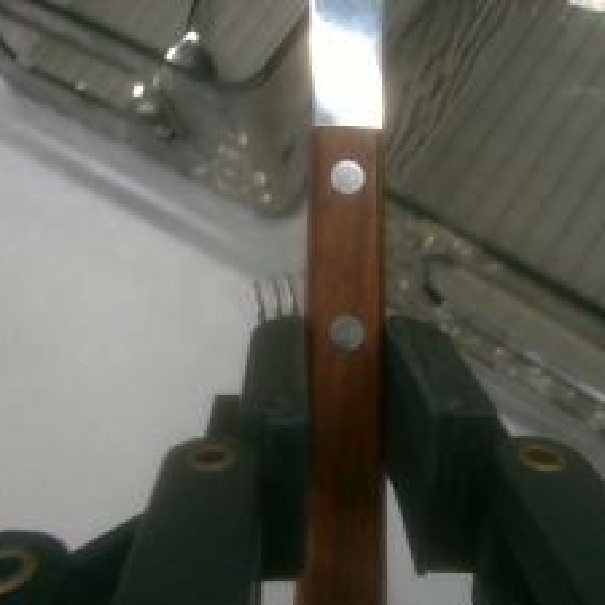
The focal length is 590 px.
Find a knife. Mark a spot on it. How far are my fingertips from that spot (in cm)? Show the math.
Where the fingertips would meet: at (338, 357), depth ≈ 11.2 cm
Knife: at (342, 579), depth ≈ 8.2 cm
Ahead = object depth - fingertip depth = 8.2 - 11.2 = -3.0 cm
Right of the fingertips ≈ -0.2 cm
Down from the fingertips ≈ 3.0 cm
Total distance = sqrt(ahead^2 + right^2 + down^2) = sqrt((-3.0)^2 + (-0.2)^2 + 3.0^2) = 4.2 cm
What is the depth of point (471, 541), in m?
0.073
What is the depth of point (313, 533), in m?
0.083
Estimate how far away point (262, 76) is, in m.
0.149
